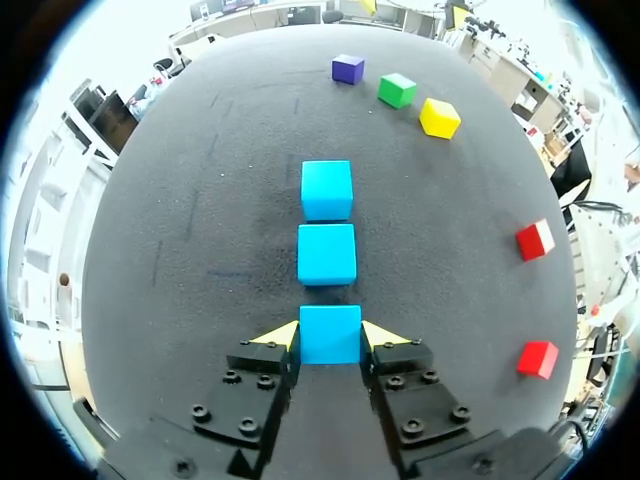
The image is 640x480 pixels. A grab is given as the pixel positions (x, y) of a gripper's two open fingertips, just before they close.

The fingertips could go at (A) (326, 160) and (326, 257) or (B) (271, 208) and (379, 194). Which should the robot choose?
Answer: B

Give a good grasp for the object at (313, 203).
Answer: [[289, 199], [363, 198]]

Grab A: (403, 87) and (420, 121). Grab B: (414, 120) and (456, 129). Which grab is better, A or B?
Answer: B

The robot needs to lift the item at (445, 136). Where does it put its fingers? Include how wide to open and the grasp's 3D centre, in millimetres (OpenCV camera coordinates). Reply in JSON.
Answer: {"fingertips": [[420, 109], [451, 142]], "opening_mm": 55, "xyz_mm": [111, -127, 176]}

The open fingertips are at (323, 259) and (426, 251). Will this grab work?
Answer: No

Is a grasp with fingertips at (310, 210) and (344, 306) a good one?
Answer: No

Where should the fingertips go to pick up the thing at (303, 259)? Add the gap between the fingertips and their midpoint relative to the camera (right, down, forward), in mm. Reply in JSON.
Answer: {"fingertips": [[284, 262], [367, 261]], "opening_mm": 52, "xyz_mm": [-2, 11, 132]}

